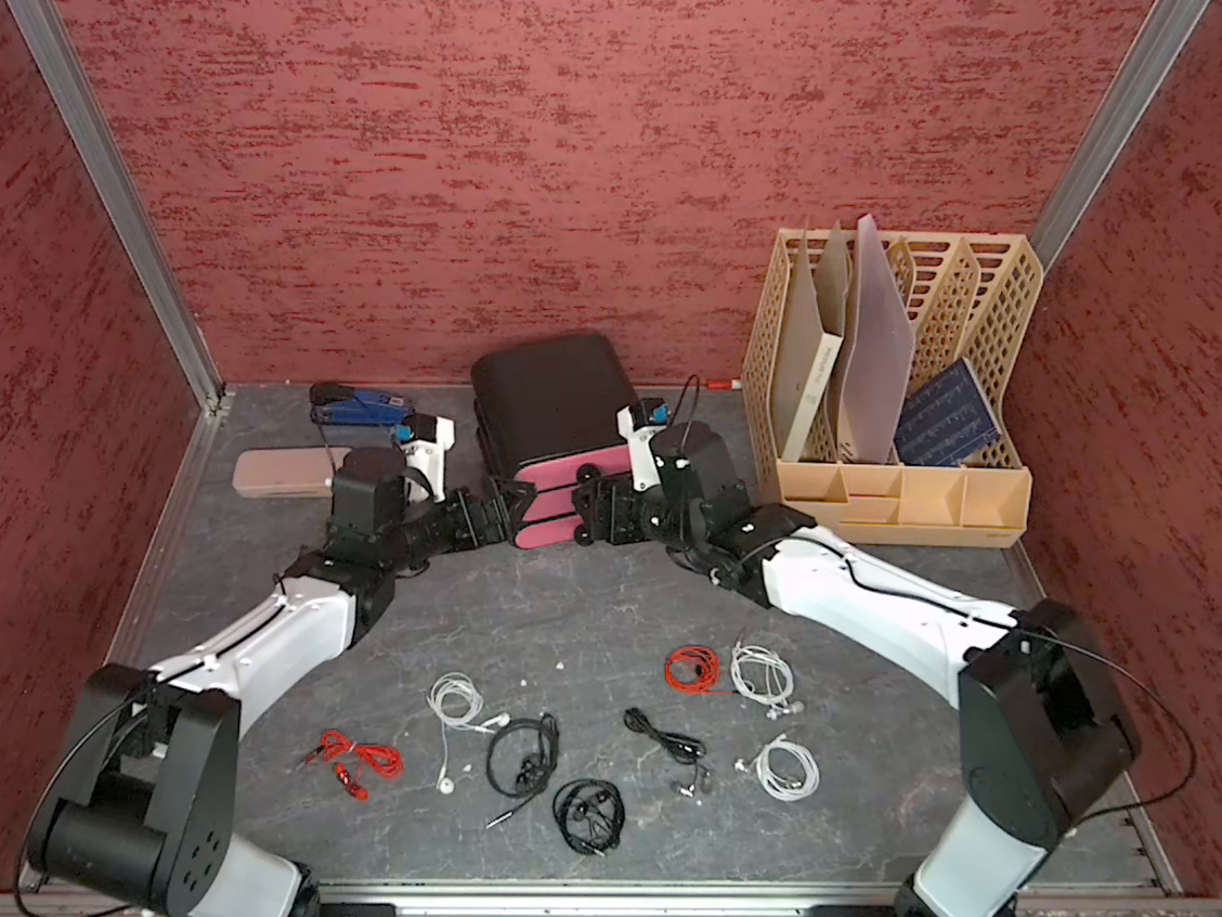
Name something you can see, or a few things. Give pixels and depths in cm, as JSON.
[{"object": "beige paper folder", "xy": [821, 274], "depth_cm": 105.3}, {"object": "translucent grey folder", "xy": [874, 374], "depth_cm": 104.5}, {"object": "dark blue notebook", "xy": [946, 418], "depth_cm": 103.9}, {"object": "beige file organizer", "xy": [876, 374], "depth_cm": 104.0}]
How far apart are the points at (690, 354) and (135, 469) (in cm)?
81.5
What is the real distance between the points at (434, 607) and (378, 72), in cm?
63.4
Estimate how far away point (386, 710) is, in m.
0.91
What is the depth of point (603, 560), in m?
1.04
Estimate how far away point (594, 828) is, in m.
0.82
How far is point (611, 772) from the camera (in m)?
0.86
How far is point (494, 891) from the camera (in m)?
0.81
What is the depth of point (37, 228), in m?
0.85
